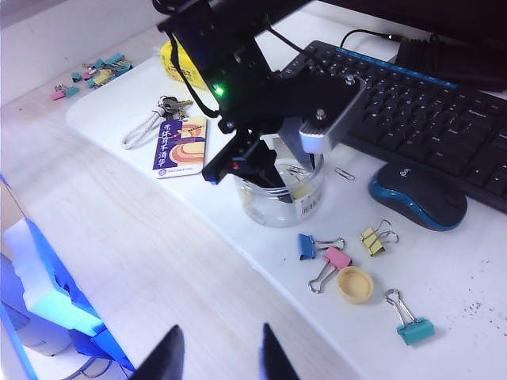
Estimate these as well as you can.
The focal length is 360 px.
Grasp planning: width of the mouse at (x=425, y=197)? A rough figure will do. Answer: ~5 centimetres
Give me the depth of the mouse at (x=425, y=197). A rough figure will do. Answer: ~36 centimetres
